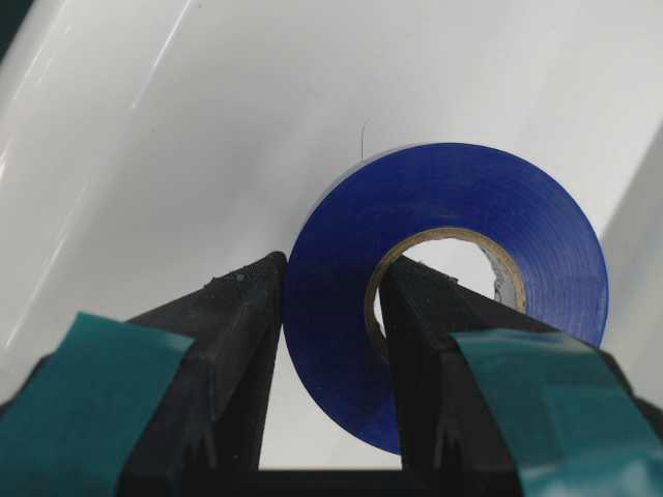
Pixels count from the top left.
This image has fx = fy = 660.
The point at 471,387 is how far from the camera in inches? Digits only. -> 3.2
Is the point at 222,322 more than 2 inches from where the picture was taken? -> Yes.
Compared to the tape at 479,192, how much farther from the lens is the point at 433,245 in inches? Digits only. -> 3.6
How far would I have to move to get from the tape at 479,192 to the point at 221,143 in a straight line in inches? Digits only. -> 4.4
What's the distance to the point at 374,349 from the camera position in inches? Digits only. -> 5.3
